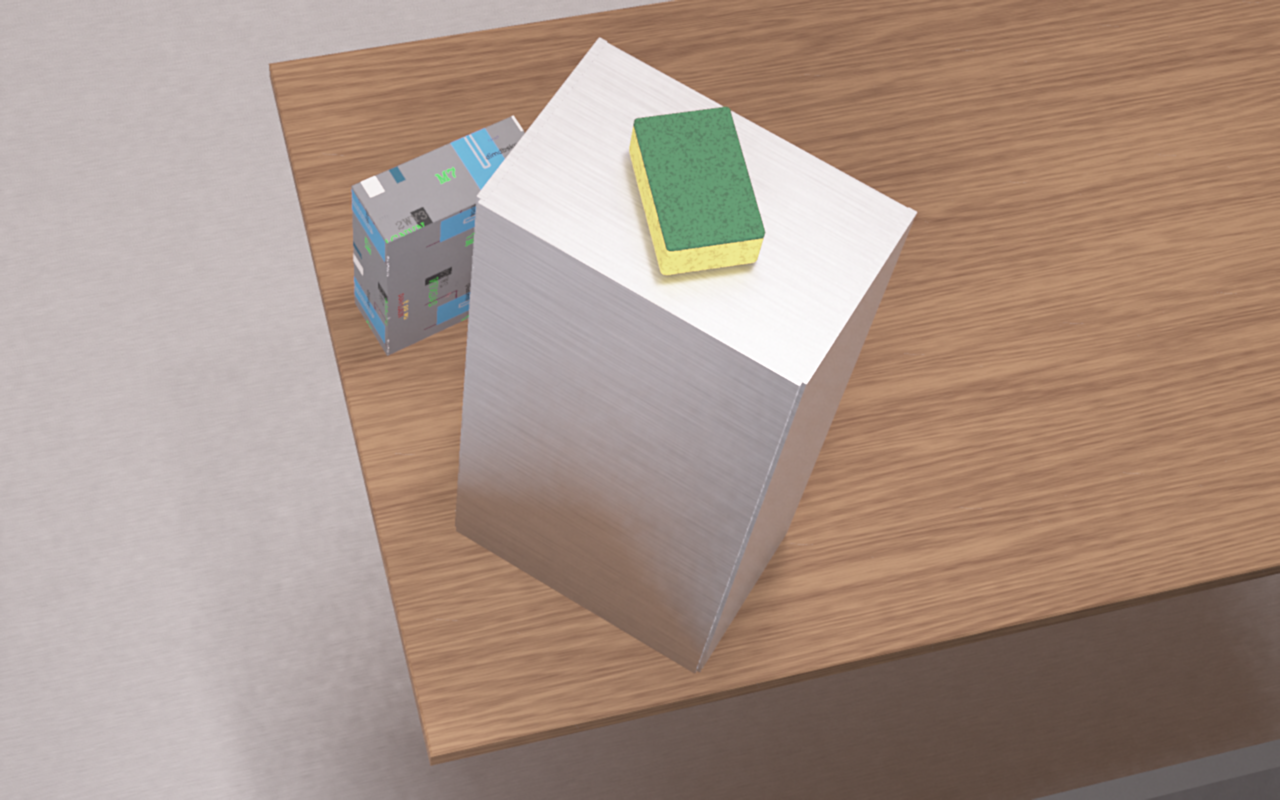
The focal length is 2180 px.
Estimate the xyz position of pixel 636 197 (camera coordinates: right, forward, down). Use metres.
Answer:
(-0.002, 1.521, -0.142)

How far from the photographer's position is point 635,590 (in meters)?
1.891

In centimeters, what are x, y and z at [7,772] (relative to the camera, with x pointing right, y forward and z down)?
(-77.5, 266.7, 45.7)

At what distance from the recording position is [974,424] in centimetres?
211.5

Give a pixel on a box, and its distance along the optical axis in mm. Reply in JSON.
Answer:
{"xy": [423, 236], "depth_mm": 1923}

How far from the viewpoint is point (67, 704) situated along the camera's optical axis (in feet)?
8.904

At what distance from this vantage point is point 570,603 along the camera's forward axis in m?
1.987

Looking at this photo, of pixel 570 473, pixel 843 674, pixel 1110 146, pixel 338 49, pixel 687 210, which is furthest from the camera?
pixel 338 49

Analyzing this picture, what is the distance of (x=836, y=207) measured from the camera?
60.41 inches

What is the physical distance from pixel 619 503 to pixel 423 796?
1055mm

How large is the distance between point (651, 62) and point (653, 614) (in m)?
0.650

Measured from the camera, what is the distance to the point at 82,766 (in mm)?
2680

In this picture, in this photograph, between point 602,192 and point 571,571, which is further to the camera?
point 571,571

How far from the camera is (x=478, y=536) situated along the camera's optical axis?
198.8cm

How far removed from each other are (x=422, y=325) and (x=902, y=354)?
47.2 cm

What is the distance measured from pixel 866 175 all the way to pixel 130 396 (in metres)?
1.163

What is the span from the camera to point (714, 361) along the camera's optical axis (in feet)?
4.930

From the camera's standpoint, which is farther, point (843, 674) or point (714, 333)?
point (843, 674)
